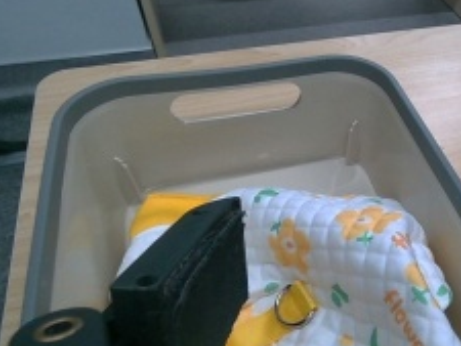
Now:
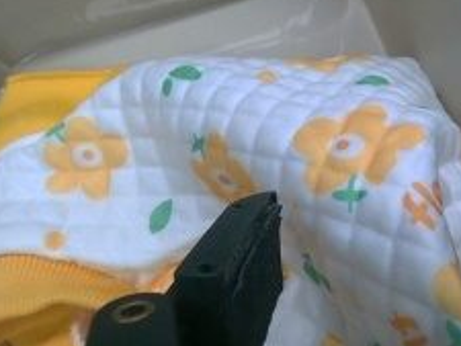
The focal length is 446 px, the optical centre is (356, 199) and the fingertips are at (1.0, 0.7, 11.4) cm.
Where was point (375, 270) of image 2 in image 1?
[377, 271]
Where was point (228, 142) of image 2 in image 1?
[296, 222]
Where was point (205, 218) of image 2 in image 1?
[266, 279]
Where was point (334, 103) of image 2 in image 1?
[355, 205]
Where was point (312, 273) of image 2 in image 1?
[337, 296]
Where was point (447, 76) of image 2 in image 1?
[416, 209]
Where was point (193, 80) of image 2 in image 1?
[273, 196]
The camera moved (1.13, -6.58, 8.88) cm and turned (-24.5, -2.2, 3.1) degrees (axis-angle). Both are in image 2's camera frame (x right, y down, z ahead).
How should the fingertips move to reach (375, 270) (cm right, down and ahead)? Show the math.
Match in image 1: (377, 271)
Lens distortion: small
Corrected for the turn = (377, 271) rotated by (24.5, 2.2, -3.1) degrees = (394, 75)
Parallax in y = 75 - 270 = -195 px
Pixels from centre = 75 - 199 = -124 px
Depth = (focal length * move down - pixels from centre * move ahead) / parallax = (446 * (-6.58) - (-124) * 8.88) / (-195) = (-2934.68 - (-1101.12)) / (-195) = -1833.56 / (-195) = 9.4 cm
Right of the camera = (x - centre x) * depth / focal length = (375 - 356) * 9.4 / 446 = 0.4 cm
Down from the camera = (y - centre y) * depth / focal length = (270 - 199) * 9.4 / 446 = 1.5 cm
Offset = (right, down, depth) - fingertips = (0.4, 1.5, 9.4) - (1.0, 0.7, 11.4) = (-0.6, 0.8, -2.0) cm
Between the fingers? yes
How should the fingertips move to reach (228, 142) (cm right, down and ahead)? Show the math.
Match in image 1: (296, 222)
Lens distortion: small
Corrected for the turn = (296, 222) rotated by (24.5, 2.2, -3.1) degrees = (306, 26)
Parallax in y = 26 - 142 = -116 px
Pixels from centre = 26 - 199 = -173 px
Depth = (focal length * move down - pixels from centre * move ahead) / parallax = (446 * (-6.58) - (-173) * 8.88) / (-116) = (-2934.68 - (-1536.24)) / (-116) = -1398.44 / (-116) = 12.1 cm
Right of the camera = (x - centre x) * depth / focal length = (228 - 356) * 12.1 / 446 = -3.5 cm
Down from the camera = (y - centre y) * depth / focal length = (142 - 199) * 12.1 / 446 = -1.5 cm
Offset = (right, down, depth) - fingertips = (-3.5, -1.5, 12.1) - (1.0, 0.7, 11.4) = (-4.5, -2.2, 0.7) cm
Between the fingers? no
